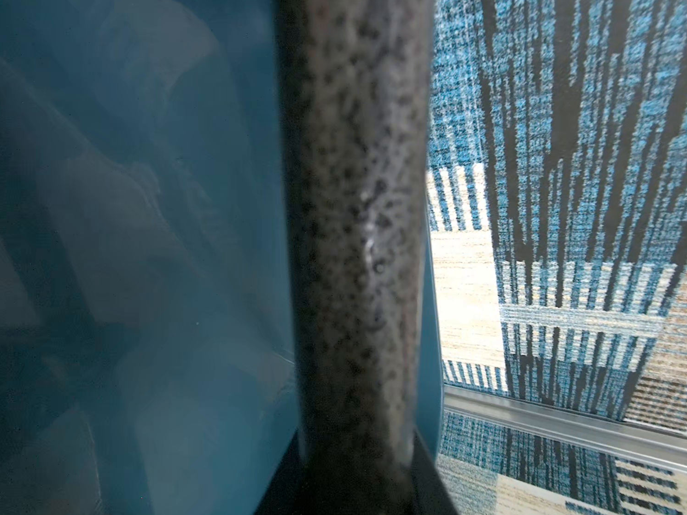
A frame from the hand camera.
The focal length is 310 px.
Report the depth value at pixel (506, 246). Use mm.
291
Who's farther from the camera here, pixel (557, 338) or pixel (679, 206)?
pixel (557, 338)
Could you estimate how far pixel (636, 484) is from the camera in mm?
390
How far does pixel (608, 109) lie from the point of view of this shot in mm?
186
Pixel (623, 348) or pixel (462, 459), which one's closer?
pixel (623, 348)
